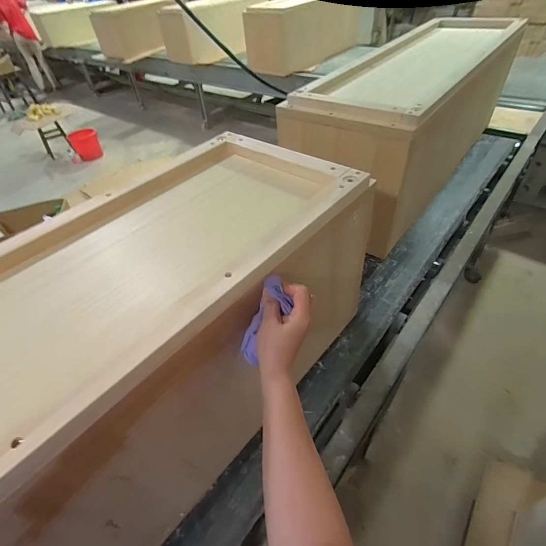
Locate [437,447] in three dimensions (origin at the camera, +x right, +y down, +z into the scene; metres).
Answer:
(0.629, 0.669, 1.201)

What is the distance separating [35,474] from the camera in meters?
0.28

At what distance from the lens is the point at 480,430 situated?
124.9 centimetres

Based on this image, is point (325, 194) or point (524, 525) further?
point (524, 525)

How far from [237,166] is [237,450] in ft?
1.90

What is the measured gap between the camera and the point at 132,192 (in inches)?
23.02

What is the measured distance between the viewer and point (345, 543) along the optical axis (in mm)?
311

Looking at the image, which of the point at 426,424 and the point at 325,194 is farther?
the point at 426,424

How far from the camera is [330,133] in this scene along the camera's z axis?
0.84m

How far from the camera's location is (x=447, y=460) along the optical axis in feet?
3.79

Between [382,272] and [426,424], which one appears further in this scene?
[426,424]

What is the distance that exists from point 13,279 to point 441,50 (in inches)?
53.92

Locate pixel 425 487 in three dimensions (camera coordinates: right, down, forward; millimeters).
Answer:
(558, 786, 1148)

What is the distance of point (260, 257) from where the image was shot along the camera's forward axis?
1.363 ft

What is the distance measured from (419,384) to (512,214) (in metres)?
1.31

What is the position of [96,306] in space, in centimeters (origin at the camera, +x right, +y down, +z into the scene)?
(-23.7, 4.5, 42.2)

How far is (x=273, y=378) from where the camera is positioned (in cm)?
38.0

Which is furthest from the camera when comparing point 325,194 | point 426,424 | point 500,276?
point 500,276

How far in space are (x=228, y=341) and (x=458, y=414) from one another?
4.321ft

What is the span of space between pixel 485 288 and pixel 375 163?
4.532ft

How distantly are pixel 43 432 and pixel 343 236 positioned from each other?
1.584ft

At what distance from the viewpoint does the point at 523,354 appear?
1437 mm

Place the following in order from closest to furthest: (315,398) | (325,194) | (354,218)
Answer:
(325,194)
(354,218)
(315,398)
